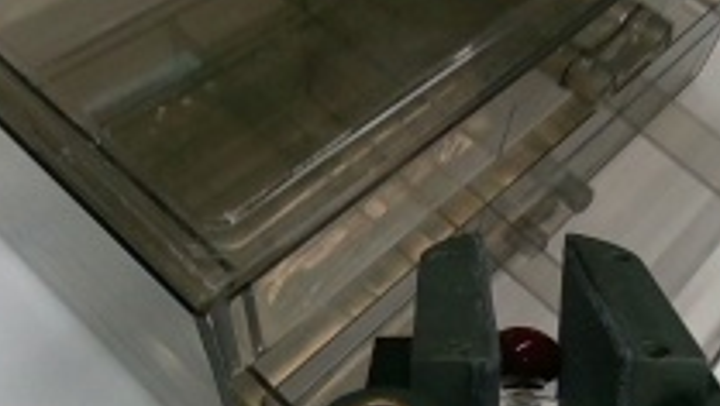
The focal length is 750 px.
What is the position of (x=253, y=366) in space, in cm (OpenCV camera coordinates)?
(-1.9, 3.0, 13.8)

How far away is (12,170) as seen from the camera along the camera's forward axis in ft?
0.49

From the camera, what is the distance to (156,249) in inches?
4.57

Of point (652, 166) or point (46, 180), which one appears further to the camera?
point (652, 166)

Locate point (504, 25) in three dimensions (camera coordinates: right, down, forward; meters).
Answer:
(0.030, -0.036, 0.151)

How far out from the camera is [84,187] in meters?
0.12

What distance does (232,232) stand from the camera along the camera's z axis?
0.12m

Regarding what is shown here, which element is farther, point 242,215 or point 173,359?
point 173,359

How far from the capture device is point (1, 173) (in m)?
0.16

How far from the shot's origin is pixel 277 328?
135 mm

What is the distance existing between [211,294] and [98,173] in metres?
0.03

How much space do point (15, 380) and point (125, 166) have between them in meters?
0.12

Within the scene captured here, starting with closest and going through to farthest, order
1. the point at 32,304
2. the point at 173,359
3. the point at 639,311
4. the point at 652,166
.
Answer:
the point at 639,311
the point at 173,359
the point at 32,304
the point at 652,166

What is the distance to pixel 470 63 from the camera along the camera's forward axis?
0.470ft

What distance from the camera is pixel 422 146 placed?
134 millimetres

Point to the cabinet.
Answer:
(297,29)

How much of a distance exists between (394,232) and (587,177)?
0.13m

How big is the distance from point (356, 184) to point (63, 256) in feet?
0.26
